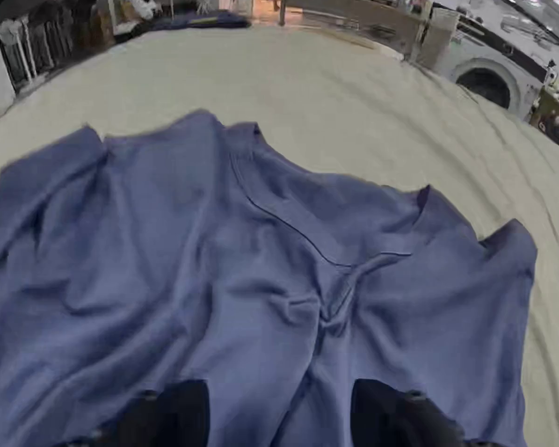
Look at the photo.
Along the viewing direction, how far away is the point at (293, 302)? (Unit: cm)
15.1 cm, roughly.
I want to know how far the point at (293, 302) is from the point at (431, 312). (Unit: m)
They're about 0.103 m apart.
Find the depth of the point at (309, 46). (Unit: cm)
Depth: 56.3 cm.
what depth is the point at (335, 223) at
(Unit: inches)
Looks like 7.8 in.
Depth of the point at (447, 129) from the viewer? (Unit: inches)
14.3 in from the camera.
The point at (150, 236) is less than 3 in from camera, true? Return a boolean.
False
